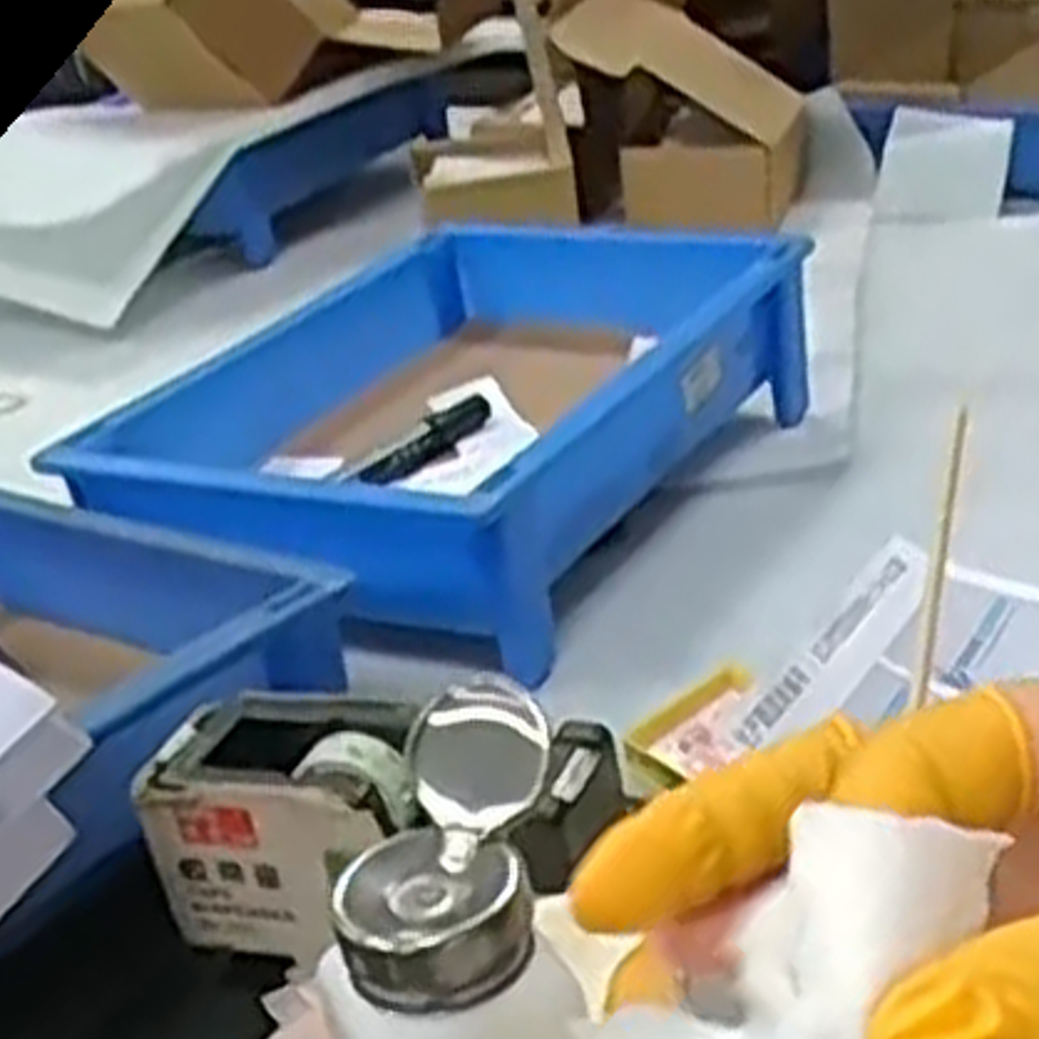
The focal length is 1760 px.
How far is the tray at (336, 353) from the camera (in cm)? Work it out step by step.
Edge pixels: (41, 465), (806, 247)
Physical size ≈ 35.5 cm
Size in the image = √((806 − 41)² + (465 − 247)²) = 795 px
Depth = focal length × physical size / size in the image = 1760 × 35.5 / 795 = 78.6 cm
